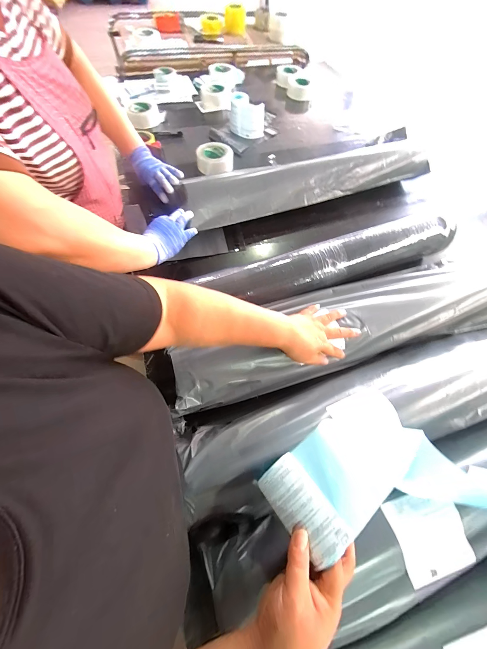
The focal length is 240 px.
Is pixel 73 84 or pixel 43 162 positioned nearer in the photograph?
pixel 43 162

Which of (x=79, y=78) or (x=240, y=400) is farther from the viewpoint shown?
(x=79, y=78)

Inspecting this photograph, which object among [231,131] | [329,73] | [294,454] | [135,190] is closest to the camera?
[294,454]

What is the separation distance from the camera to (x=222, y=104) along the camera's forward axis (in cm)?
103.7

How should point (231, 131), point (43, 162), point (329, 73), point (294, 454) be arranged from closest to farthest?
point (294, 454) < point (43, 162) < point (231, 131) < point (329, 73)

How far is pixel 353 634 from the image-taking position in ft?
0.983

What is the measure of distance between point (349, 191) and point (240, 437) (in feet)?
2.603

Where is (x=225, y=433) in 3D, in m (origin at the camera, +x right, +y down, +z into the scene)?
(-0.030, 0.177, 0.382)

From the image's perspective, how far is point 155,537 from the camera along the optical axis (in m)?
0.201

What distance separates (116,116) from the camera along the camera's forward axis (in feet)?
2.219

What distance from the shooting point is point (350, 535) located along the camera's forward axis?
25.2cm

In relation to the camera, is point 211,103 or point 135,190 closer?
point 135,190

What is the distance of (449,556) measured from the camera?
1.077 feet

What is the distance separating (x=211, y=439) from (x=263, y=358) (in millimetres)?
164

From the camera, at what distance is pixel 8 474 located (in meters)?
0.127

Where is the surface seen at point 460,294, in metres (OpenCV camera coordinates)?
(0.479, -0.066, 0.522)

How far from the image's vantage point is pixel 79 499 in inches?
6.08

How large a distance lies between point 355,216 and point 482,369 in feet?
1.792

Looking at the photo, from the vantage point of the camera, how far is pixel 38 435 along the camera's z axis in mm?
144

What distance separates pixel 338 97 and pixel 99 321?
1.617 m

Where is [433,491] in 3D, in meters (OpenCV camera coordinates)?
(0.274, 0.240, 0.340)

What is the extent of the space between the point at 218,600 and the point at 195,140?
129.5 cm

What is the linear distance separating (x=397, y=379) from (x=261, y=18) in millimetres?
2054
